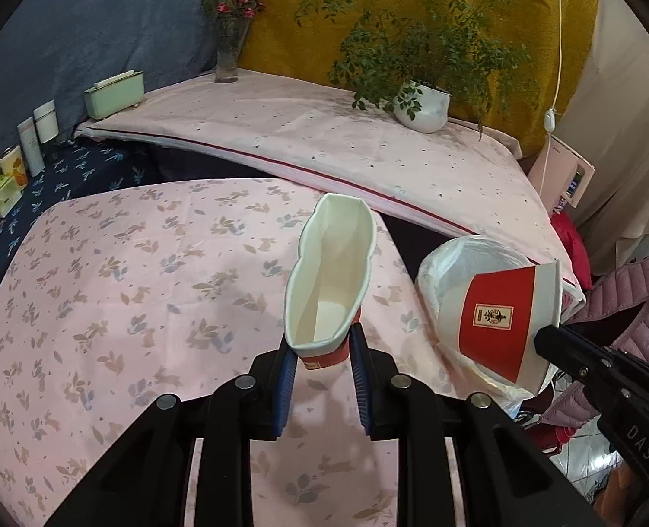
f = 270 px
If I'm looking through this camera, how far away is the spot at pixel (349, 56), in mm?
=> 536mm
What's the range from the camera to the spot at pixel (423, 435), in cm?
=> 5.5cm
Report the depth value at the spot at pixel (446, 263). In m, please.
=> 0.328m
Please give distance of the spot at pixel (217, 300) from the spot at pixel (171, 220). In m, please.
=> 0.154m
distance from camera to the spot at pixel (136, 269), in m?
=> 0.261m
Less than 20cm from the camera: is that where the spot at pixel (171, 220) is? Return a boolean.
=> False
